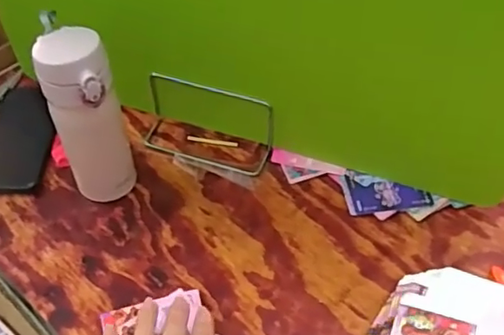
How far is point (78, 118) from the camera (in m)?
0.550
